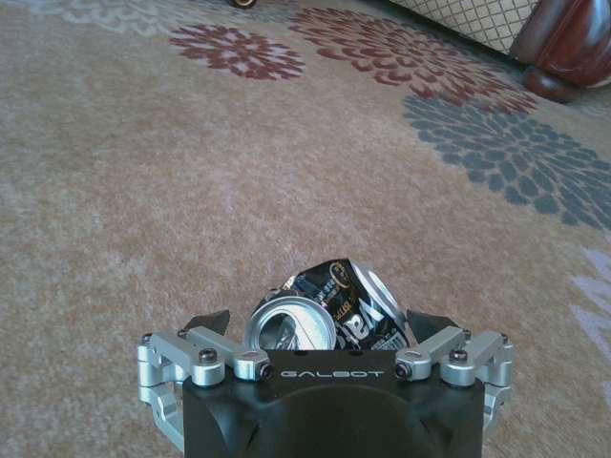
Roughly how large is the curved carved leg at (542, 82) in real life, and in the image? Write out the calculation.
Actual size ≈ 11.0 cm
Edges: (524, 74), (573, 97)
Apparent size = √((573 − 524)² + (97 − 74)²) = 54 px
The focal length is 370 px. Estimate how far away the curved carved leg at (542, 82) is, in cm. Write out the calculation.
Distance from the camera = focal length × actual size / apparent size = 370 × 11.0 / 54 = 75.4 cm
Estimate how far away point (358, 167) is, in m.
0.40
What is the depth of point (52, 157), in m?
0.30
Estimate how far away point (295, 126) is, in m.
0.44
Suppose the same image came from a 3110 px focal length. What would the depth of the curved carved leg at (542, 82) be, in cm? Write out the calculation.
Distance from the camera = focal length × actual size / apparent size = 3110 × 11.0 / 54 = 633.5 cm
